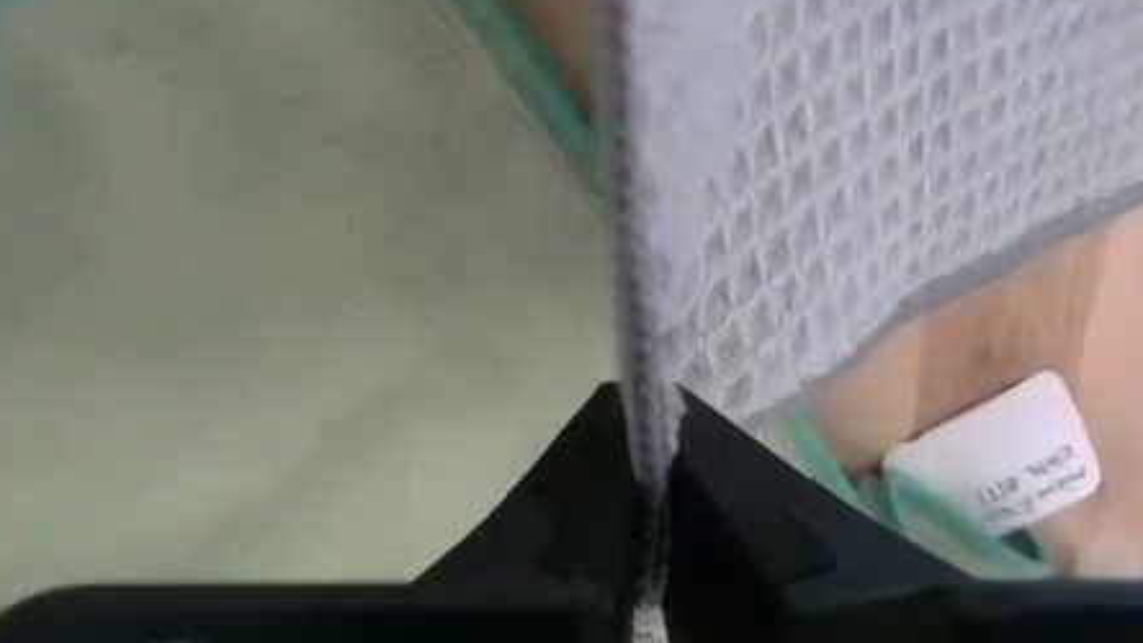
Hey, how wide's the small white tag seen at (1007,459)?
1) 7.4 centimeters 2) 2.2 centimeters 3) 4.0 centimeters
3
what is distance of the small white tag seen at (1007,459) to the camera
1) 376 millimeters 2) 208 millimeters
2
